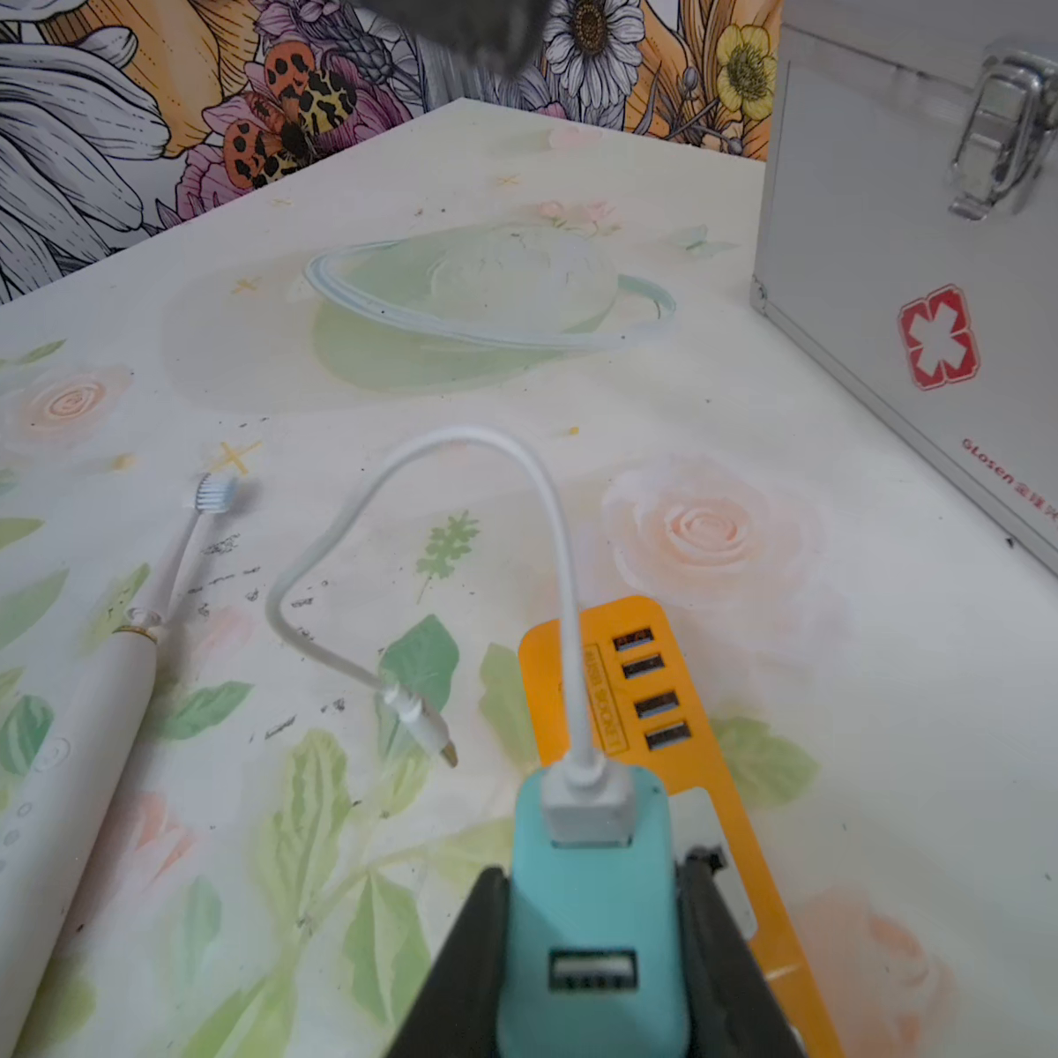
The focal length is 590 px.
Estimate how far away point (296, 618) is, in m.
0.24
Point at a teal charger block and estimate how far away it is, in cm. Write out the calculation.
Position in the image: (592, 979)
Opposite edges: (509, 912), (676, 912)
Size in pixels = 676 - 509 = 167 px
Real size ≈ 2.1 cm
Depth = focal length * real size / size in pixels = 590 * 2.1 / 167 = 7.4 cm
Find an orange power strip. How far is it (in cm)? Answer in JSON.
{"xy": [645, 707], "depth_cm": 17.0}
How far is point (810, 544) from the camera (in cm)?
23.8
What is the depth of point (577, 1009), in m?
0.07
